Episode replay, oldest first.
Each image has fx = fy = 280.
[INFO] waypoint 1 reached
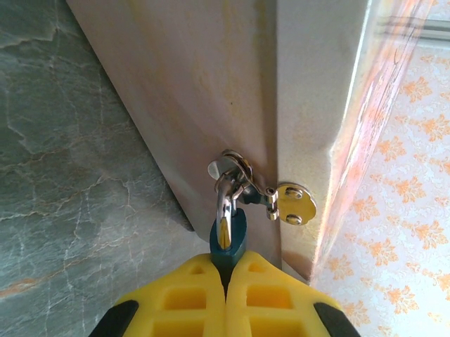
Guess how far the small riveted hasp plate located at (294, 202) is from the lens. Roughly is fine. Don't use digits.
Eighty millimetres.
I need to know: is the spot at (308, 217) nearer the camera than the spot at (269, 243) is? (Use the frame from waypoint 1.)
Yes.
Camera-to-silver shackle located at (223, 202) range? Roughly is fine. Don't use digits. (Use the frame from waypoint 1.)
Seventy-nine millimetres.
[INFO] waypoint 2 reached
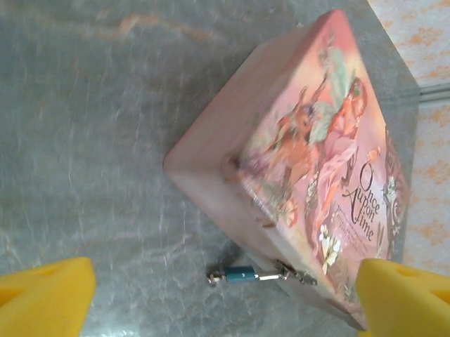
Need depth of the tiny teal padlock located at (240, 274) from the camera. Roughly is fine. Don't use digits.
Two hundred forty-five millimetres.
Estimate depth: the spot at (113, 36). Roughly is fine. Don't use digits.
One hundred eighty-seven millimetres.
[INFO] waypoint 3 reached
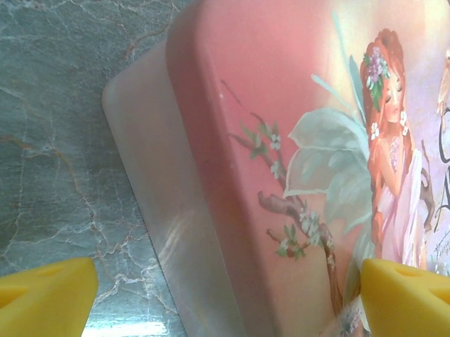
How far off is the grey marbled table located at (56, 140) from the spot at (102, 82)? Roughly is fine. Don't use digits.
Thirty-one millimetres.
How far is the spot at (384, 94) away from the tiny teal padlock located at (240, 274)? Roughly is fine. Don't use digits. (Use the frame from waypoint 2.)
Four hundred forty-eight millimetres.
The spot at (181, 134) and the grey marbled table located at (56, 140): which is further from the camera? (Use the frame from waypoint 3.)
The grey marbled table located at (56, 140).
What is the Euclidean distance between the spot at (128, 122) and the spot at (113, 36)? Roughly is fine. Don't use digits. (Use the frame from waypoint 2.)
Fifty-eight millimetres.
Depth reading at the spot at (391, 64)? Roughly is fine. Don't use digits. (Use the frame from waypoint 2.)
Five hundred twenty-three millimetres.
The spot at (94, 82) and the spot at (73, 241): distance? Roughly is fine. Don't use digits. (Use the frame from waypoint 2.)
One hundred two millimetres.
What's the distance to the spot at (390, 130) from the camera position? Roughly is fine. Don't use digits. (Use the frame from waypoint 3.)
Ninety-one millimetres.
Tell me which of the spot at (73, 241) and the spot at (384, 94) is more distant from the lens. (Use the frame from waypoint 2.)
The spot at (384, 94).
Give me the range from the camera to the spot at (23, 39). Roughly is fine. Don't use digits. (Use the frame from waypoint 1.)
Eighty millimetres.
